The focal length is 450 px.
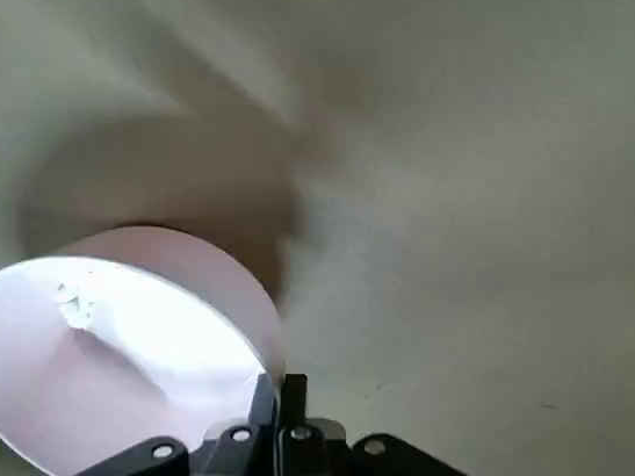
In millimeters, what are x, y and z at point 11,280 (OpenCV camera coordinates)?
(-96, 13, 138)

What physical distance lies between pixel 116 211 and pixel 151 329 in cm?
5.5

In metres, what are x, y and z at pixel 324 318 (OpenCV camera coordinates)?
(0.003, 0.038, 0.210)

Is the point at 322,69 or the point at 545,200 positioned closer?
the point at 322,69

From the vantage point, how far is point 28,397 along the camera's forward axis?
16.6cm

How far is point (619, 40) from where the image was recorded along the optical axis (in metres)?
0.137

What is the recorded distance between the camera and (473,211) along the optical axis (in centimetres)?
17.5

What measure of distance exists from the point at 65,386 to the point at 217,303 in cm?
9.7

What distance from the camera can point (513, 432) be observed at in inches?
10.97

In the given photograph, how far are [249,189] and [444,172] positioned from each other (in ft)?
0.234

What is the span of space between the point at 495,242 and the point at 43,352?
0.608 feet

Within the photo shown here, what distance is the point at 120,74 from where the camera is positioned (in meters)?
0.138

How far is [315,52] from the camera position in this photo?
13.6cm

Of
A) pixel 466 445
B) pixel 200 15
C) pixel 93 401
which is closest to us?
pixel 200 15

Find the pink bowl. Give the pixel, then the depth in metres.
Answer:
[113,350], 0.197 metres

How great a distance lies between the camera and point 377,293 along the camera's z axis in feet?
0.658

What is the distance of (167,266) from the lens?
0.131 m

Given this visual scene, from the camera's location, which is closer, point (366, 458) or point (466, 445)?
point (366, 458)
